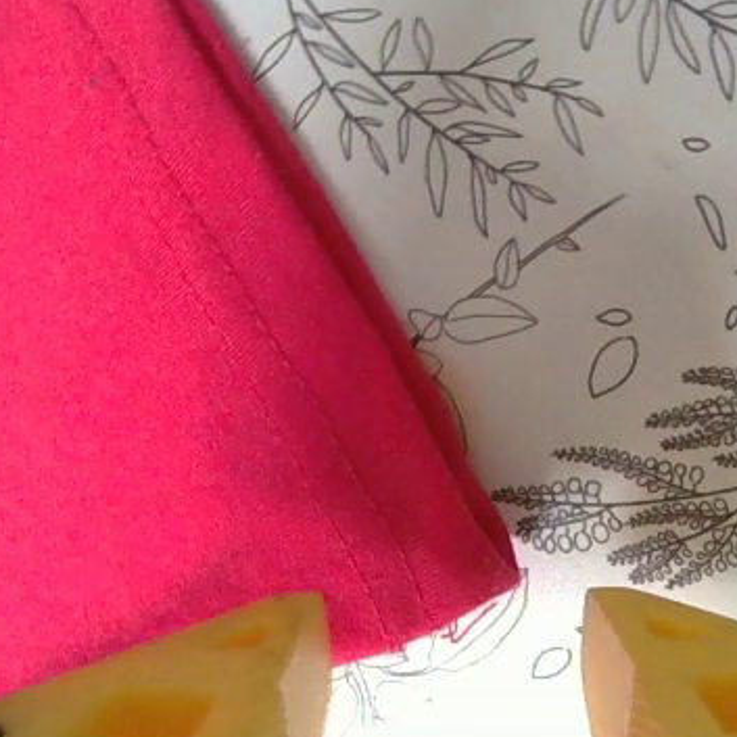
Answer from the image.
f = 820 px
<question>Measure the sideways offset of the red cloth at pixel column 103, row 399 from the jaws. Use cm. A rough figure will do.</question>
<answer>5 cm left</answer>
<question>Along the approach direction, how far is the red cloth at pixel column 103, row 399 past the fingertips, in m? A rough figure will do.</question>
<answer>around 0.04 m</answer>
